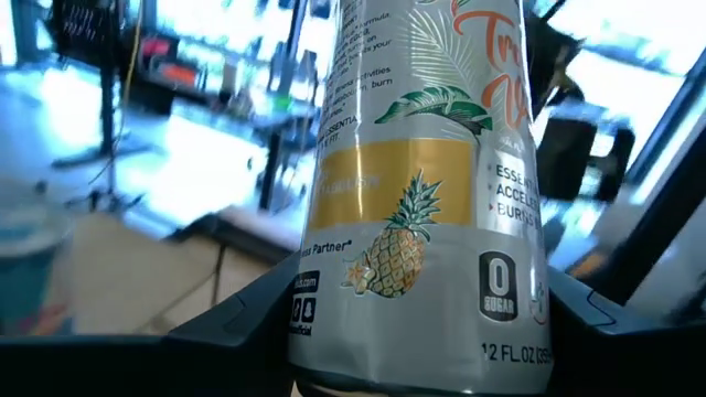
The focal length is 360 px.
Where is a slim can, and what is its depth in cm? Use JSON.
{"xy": [420, 319], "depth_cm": 6.2}
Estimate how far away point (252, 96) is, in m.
2.27
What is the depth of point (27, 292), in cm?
22.1
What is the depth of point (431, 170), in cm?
7.1
